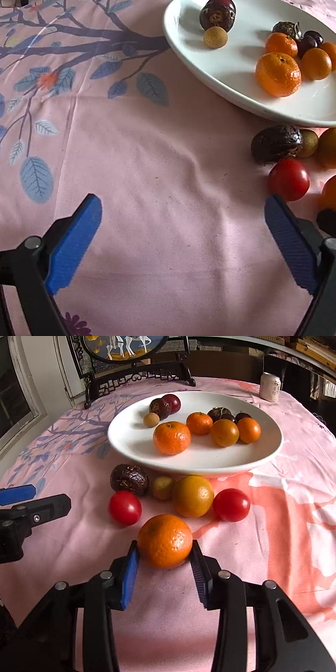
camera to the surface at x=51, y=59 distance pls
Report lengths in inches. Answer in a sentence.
Its depth is about 8.6 inches.

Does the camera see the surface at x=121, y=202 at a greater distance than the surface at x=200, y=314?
Yes

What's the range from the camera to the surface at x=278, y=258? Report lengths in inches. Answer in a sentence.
It's roughly 5.6 inches from the lens.

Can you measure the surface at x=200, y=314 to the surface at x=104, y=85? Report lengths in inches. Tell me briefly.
8.0 inches

